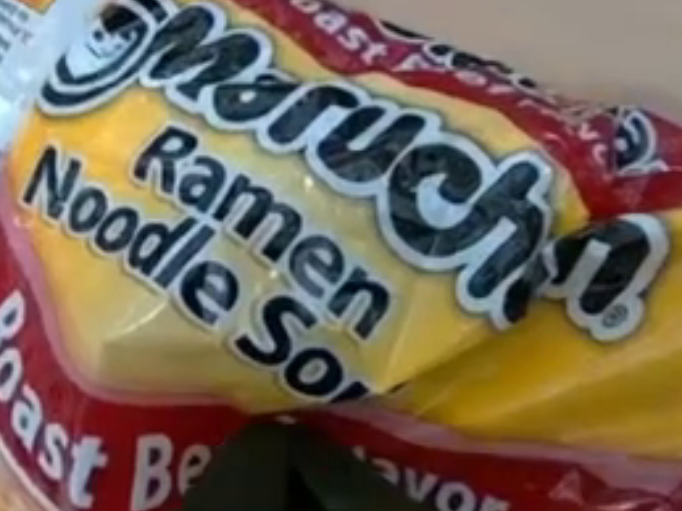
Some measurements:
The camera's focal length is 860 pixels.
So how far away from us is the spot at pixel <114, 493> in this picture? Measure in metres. 0.103 m
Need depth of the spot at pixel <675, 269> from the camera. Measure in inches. 4.5 in
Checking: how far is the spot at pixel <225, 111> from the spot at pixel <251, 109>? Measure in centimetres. 0.3 cm
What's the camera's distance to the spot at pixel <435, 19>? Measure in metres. 0.240 m
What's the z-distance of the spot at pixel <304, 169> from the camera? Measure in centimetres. 10.9 cm
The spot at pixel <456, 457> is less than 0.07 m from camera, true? No
